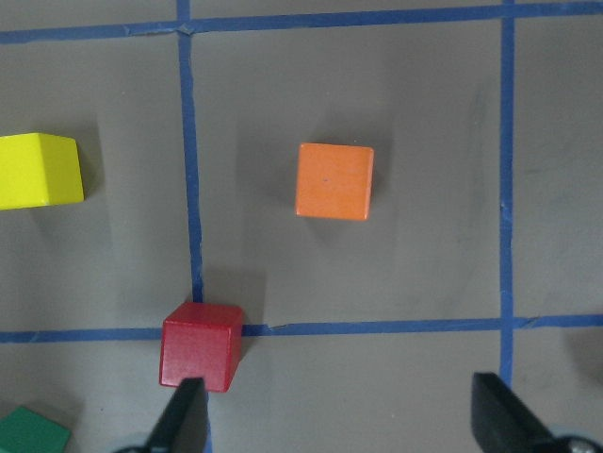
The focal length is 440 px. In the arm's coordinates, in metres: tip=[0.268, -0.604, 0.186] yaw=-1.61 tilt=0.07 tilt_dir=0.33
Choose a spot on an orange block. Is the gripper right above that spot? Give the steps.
Orange block: at (334, 172)
Where the gripper would land: (325, 289)
Error right in the picture: about 0.007 m
Error up in the picture: about 0.088 m
Picture right, in the arm's axes = (cos(yaw), sin(yaw)) = (cos(-1.61), sin(-1.61)) = (-0.039, -0.999)
Picture up, in the arm's axes = (-sin(yaw), cos(yaw)) = (0.999, -0.039)
Move = error right * picture right + error up * picture up = 0.007 * (-0.039, -0.999) + 0.088 * (0.999, -0.039) = (0.088, -0.010) m
Goal = tip + move = (0.268, -0.604) + (0.088, -0.010) = (0.356, -0.614) m
Distance to move = sqrt(0.088^2 + (-0.010)^2) = 0.089 m
Lined up (within 0.02 m)? 0.089 >= 0.02, so no
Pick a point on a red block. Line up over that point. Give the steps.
Red block: at (202, 332)
Where the gripper would land: (325, 289)
Error right in the picture: about -0.086 m
Error up in the picture: about -0.019 m
Picture right, in the arm's axes = (cos(yaw), sin(yaw)) = (cos(-1.61), sin(-1.61)) = (-0.039, -0.999)
Picture up, in the arm's axes = (-sin(yaw), cos(yaw)) = (0.999, -0.039)
Move = error right * picture right + error up * picture up = -0.086 * (-0.039, -0.999) + (-0.019) * (0.999, -0.039) = (-0.016, 0.087) m
Goal = tip + move = (0.268, -0.604) + (-0.016, 0.087) = (0.252, -0.517) m
Distance to move = sqrt((-0.016)^2 + 0.087^2) = 0.088 m
Already lined up (within 0.02 m)? 0.088 >= 0.02, so no
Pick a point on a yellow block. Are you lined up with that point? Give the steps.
Yellow block: at (40, 175)
Where the gripper would land: (325, 289)
Error right in the picture: about -0.191 m
Error up in the picture: about 0.091 m
Picture right, in the arm's axes = (cos(yaw), sin(yaw)) = (cos(-1.61), sin(-1.61)) = (-0.039, -0.999)
Picture up, in the arm's axes = (-sin(yaw), cos(yaw)) = (0.999, -0.039)
Move = error right * picture right + error up * picture up = -0.191 * (-0.039, -0.999) + 0.091 * (0.999, -0.039) = (0.098, 0.187) m
Goal = tip + move = (0.268, -0.604) + (0.098, 0.187) = (0.366, -0.417) m
Distance to move = sqrt(0.098^2 + 0.187^2) = 0.211 m
Lined up (within 0.02 m)? 0.211 >= 0.02, so no
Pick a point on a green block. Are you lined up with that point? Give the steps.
Green block: at (25, 433)
Where the gripper would land: (325, 289)
Error right in the picture: about -0.240 m
Error up in the picture: about -0.109 m
Picture right, in the arm's axes = (cos(yaw), sin(yaw)) = (cos(-1.61), sin(-1.61)) = (-0.039, -0.999)
Picture up, in the arm's axes = (-sin(yaw), cos(yaw)) = (0.999, -0.039)
Move = error right * picture right + error up * picture up = -0.240 * (-0.039, -0.999) + (-0.109) * (0.999, -0.039) = (-0.100, 0.244) m
Goal = tip + move = (0.268, -0.604) + (-0.100, 0.244) = (0.168, -0.360) m
Distance to move = sqrt((-0.100)^2 + 0.244^2) = 0.264 m
Lined up (within 0.02 m)? 0.264 >= 0.02, so no
